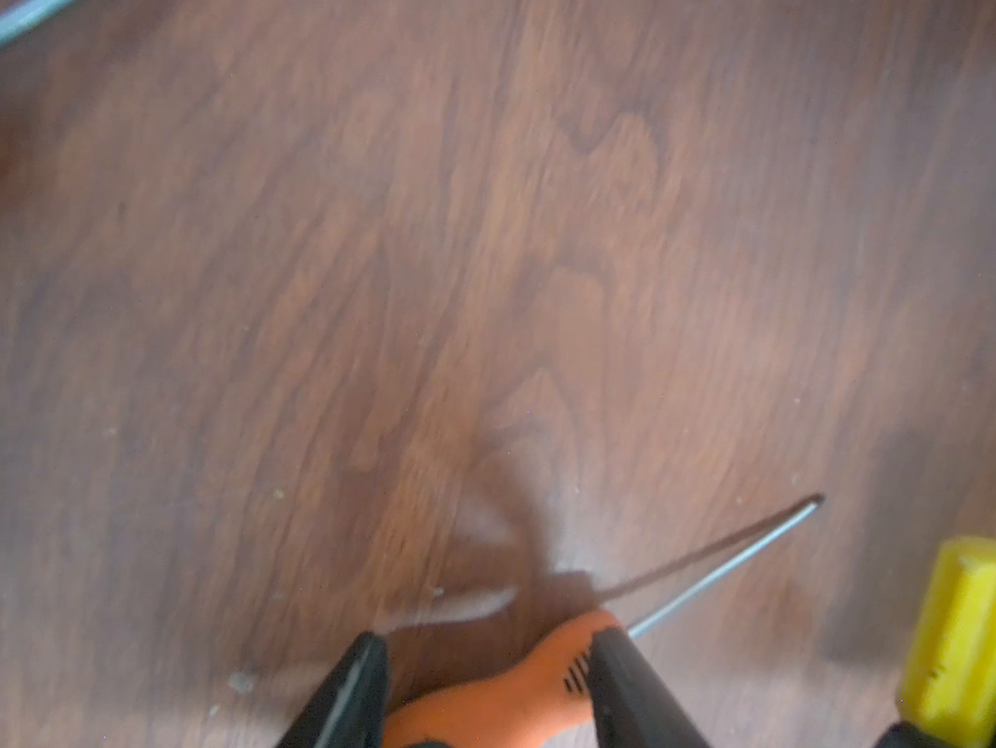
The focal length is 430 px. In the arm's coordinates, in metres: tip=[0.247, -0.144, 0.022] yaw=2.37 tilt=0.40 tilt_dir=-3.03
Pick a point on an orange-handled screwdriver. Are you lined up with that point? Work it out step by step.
Orange-handled screwdriver: pixel (506, 696)
Where the gripper would land: (480, 609)
Error right in the picture ≈ 0.003 m
Error up in the picture ≈ -0.009 m
Picture right, in the arm's axes = (cos(yaw), sin(yaw)) = (cos(2.37), sin(2.37)) = (-0.717, 0.697)
Picture up, in the arm's axes = (-sin(yaw), cos(yaw)) = (-0.697, -0.717)
Move = error right · picture right + error up · picture up = 0.003 · (-0.717, 0.697) + (-0.009) · (-0.697, -0.717) = (0.004, 0.009) m
Target = tip + move = (0.247, -0.144) + (0.004, 0.009) = (0.251, -0.135) m
Distance to move = √(0.004² + 0.009²) = 0.010 m
Lined up (within 0.02 m)? 0.010 < 0.02, so yes
